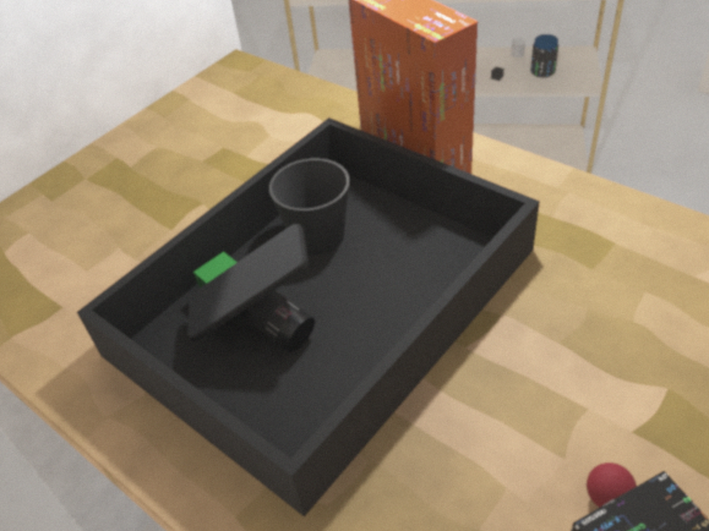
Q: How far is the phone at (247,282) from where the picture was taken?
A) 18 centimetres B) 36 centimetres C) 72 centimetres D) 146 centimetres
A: C
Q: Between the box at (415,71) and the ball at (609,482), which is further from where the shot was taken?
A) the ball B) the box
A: B
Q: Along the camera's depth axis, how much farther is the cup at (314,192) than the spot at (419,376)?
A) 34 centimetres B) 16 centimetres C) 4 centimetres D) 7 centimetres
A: B
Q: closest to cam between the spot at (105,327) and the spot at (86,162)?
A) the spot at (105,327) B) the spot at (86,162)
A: A
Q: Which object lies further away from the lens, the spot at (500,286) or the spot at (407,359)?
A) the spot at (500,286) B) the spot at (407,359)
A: A
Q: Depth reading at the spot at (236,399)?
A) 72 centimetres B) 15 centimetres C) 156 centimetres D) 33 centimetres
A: A
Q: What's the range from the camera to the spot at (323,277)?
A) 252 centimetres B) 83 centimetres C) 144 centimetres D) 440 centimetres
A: B
